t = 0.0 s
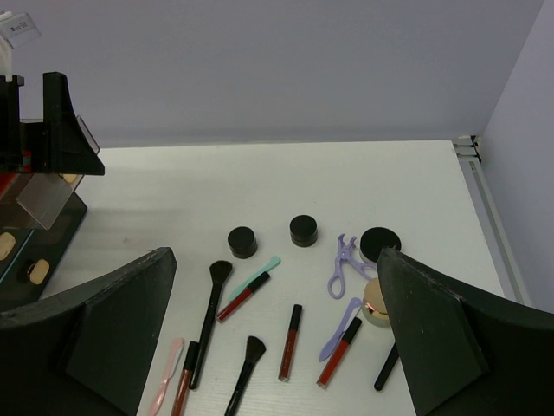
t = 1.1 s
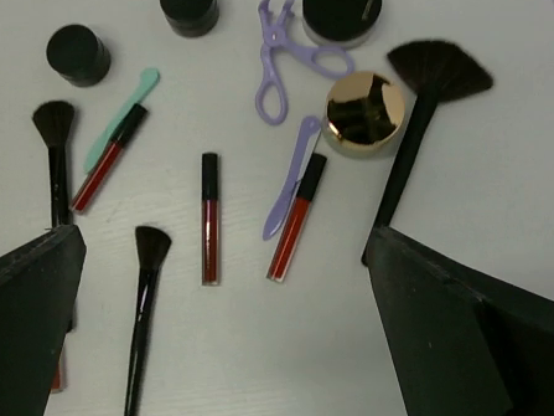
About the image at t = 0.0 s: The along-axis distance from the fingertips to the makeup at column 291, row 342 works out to 84 millimetres.
